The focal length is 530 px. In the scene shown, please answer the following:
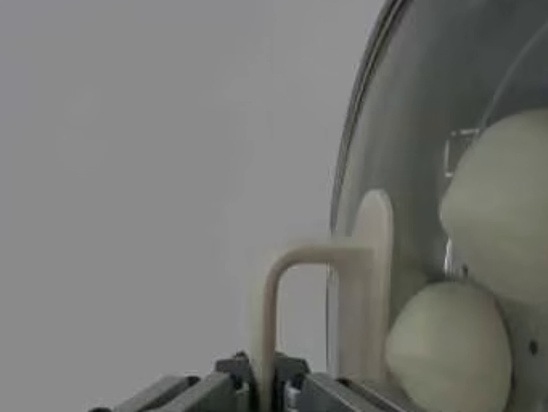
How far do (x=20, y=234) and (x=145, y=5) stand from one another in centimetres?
23.6

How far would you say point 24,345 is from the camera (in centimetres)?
47.2

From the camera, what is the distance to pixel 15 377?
0.47m

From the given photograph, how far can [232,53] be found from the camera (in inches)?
18.91

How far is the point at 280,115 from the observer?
49.1cm

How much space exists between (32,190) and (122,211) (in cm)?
8.5

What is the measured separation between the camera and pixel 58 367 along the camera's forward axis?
475 mm

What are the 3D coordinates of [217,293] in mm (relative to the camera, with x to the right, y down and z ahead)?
(-53, 82, 491)

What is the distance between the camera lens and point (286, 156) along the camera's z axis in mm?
495

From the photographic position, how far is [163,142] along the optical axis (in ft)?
1.59

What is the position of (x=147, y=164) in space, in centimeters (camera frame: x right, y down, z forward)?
(-11.8, -3.7, 48.4)

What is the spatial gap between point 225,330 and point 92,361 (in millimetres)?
128

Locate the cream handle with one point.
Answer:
[265, 308]

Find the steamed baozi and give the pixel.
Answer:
(537, 205)

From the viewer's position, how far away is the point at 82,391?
0.48 metres

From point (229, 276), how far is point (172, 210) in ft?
0.26
